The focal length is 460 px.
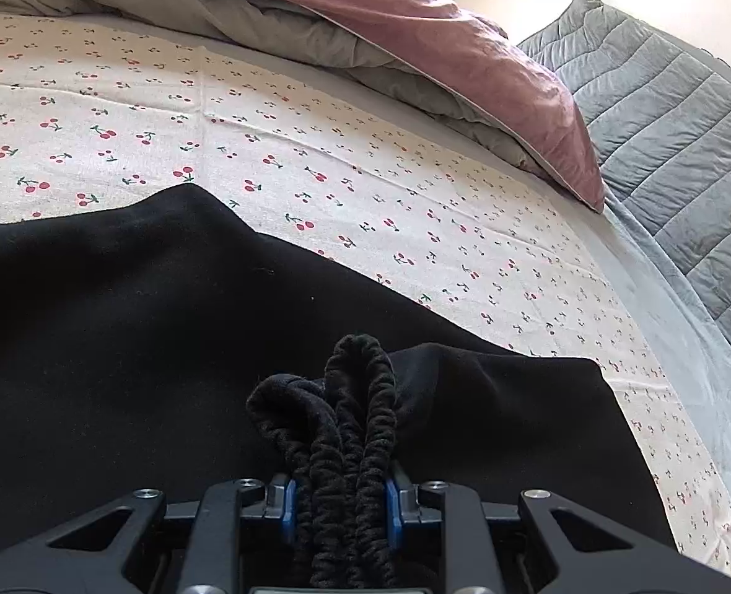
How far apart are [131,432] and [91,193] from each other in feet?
0.46

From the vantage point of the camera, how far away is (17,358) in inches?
4.62

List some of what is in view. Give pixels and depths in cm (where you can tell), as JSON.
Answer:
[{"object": "cherry-print sheet", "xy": [107, 106], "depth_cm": 26.3}, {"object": "bunched elastic waistband", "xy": [354, 404], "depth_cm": 14.2}, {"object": "grey quilted blanket", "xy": [725, 169]}]

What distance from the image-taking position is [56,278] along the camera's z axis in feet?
0.45

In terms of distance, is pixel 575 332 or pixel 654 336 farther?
pixel 654 336

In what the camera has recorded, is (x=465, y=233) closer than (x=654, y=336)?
Yes

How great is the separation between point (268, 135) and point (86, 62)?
17.3 cm

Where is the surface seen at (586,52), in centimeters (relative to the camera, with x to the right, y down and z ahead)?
(76.7, -86.8, 130.7)

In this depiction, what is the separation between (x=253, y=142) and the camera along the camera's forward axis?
0.32m

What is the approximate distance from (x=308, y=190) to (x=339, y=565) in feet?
0.83

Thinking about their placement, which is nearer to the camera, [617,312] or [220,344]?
[220,344]

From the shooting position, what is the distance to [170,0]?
40.8 centimetres

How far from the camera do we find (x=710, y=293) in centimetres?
88.5

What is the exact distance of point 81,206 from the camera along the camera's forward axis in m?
0.19

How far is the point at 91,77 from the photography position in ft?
0.91

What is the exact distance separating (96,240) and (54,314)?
36 millimetres

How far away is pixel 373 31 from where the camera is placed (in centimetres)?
54.5

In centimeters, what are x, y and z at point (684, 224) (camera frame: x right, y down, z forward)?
(81.1, -21.1, 96.5)
